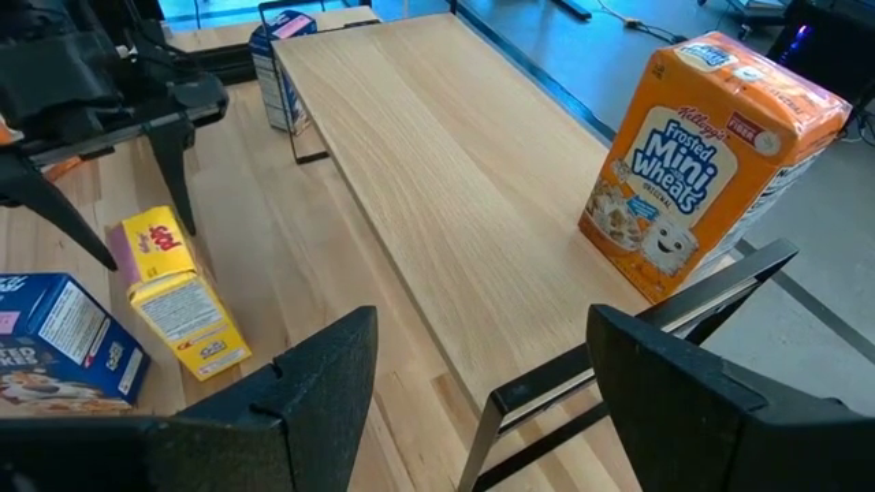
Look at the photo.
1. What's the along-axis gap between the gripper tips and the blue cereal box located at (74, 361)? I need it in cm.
13.6
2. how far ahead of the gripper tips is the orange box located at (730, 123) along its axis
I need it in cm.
9.3
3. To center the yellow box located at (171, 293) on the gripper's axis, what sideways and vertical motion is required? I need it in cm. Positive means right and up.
[-18.4, -7.0]
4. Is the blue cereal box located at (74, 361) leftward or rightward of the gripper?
left
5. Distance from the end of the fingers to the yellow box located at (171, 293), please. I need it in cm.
25.0
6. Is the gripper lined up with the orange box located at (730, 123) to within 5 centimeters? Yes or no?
No.
